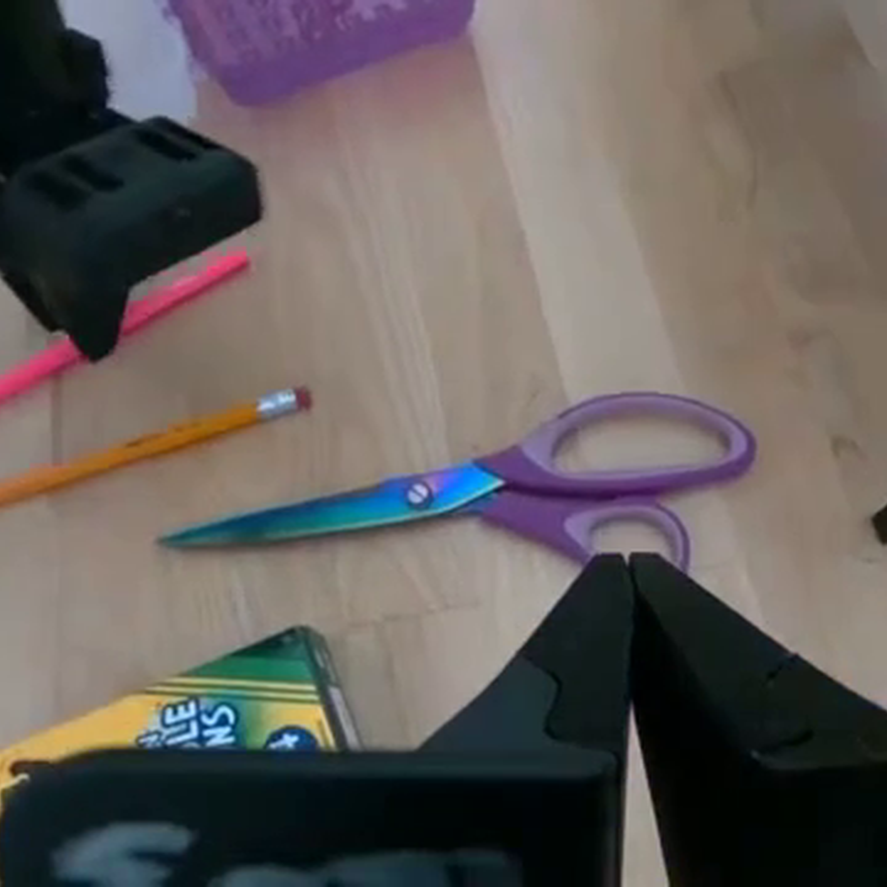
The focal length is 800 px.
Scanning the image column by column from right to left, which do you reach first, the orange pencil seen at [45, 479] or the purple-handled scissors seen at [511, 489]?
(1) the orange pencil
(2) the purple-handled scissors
2
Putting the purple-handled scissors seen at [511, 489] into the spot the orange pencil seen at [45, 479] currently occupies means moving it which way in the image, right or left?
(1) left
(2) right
1
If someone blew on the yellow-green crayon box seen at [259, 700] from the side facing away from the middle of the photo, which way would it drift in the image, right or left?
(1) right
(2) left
1
